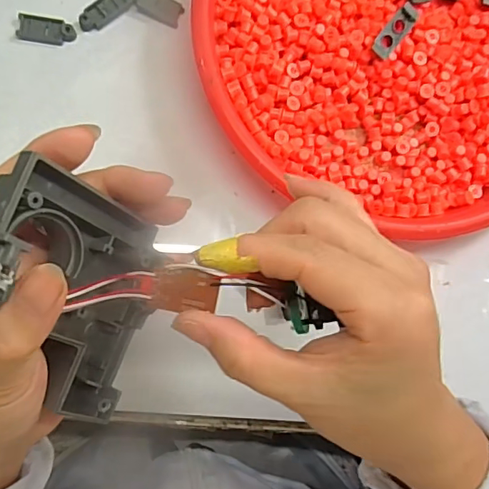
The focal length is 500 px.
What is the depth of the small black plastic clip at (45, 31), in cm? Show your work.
Endpoints: (16, 27), (76, 36)
Actual size ≈ 3.9 cm
Size in the image = sqrt((76 - 16)^2 + (36 - 27)^2) = 61 px
Distance = focal length * actual size / size in the image = 500 * 3.9 / 61 = 32.0 cm
